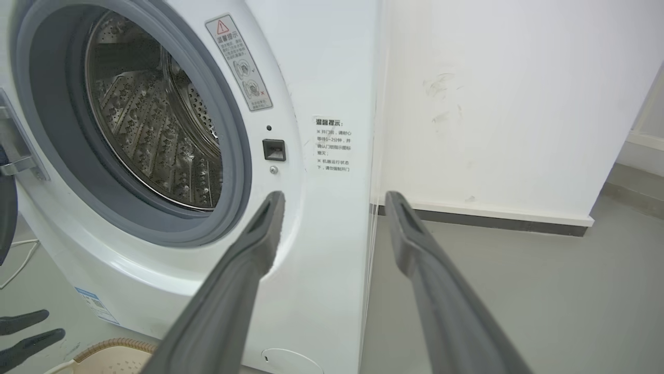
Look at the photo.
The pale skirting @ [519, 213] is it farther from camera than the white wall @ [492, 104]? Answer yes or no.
Yes.
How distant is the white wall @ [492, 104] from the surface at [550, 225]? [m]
Approximately 0.463 m.
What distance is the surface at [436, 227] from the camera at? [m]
0.893 m or so.
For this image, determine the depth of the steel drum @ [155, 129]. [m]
That's 0.634 m.
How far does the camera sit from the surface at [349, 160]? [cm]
22.9 cm.
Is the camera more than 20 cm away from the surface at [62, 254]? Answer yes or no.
Yes.
